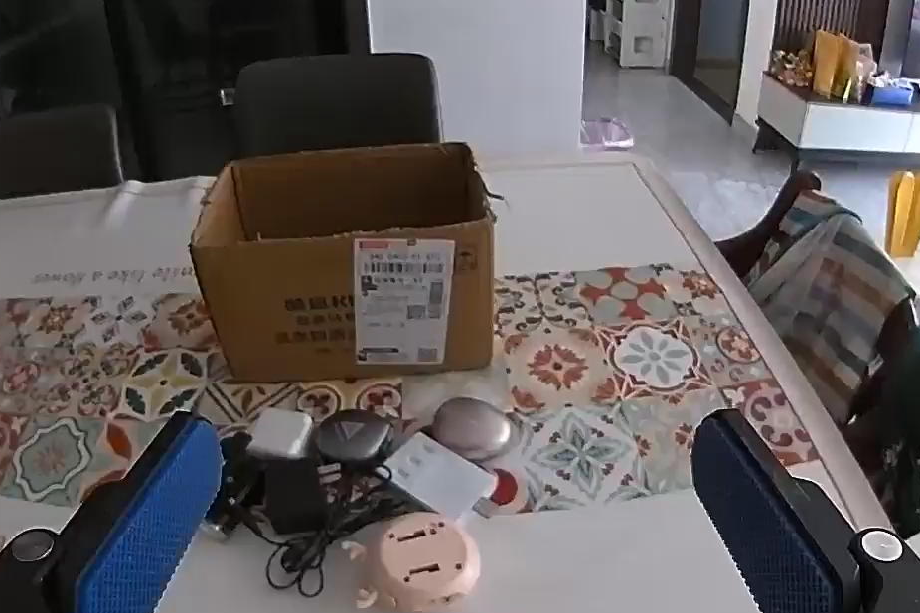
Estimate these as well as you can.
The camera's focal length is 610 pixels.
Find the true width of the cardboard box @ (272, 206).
~233 mm.

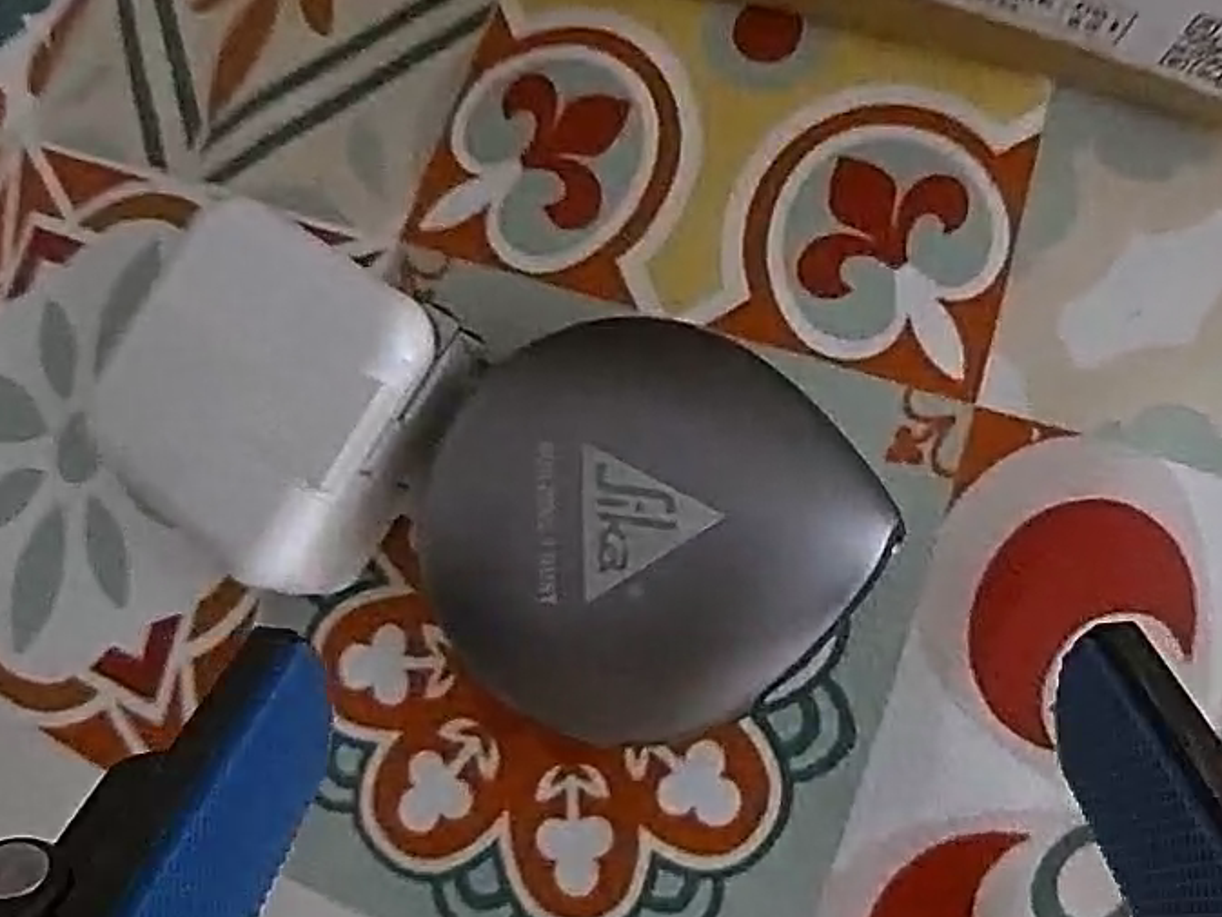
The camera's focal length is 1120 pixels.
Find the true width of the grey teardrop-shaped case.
~52 mm.

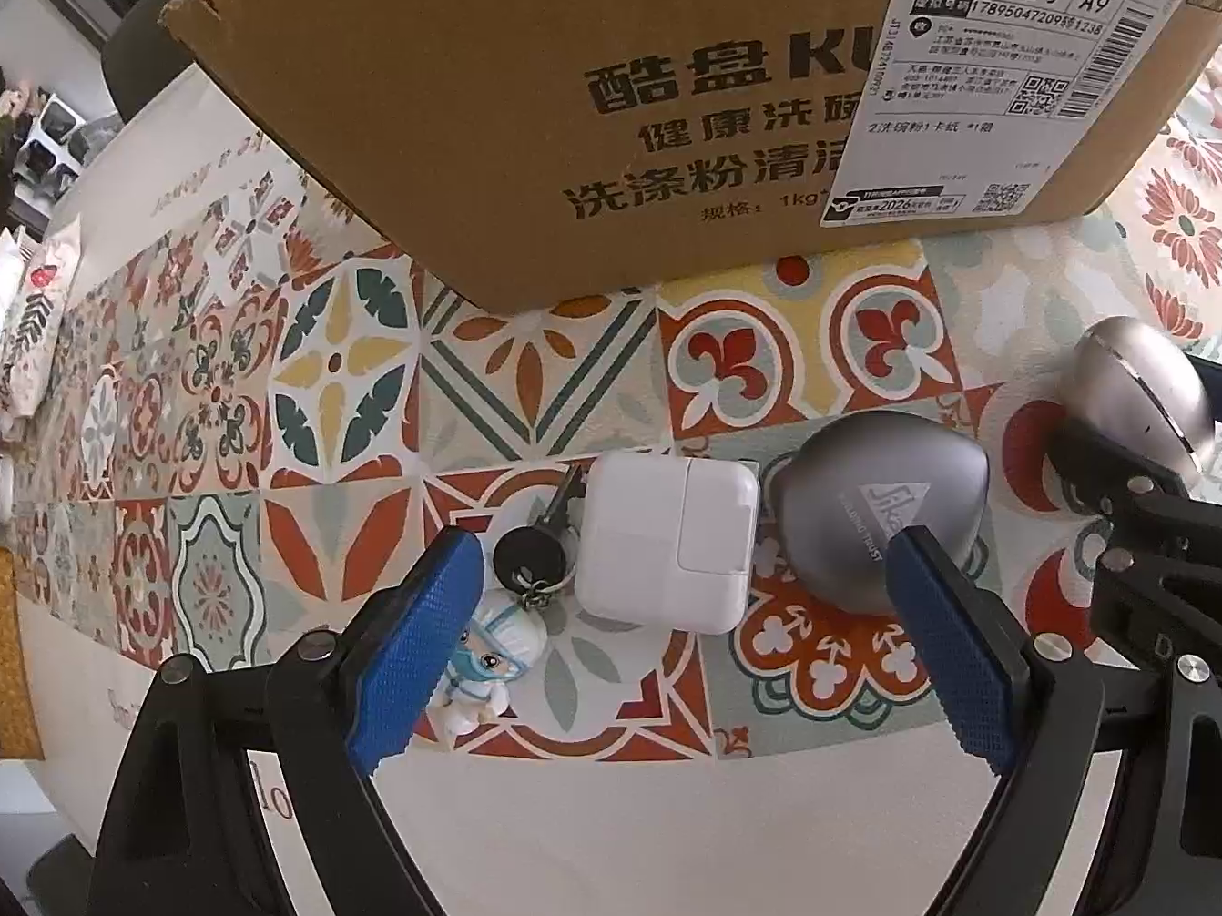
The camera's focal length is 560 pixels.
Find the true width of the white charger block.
~43 mm.

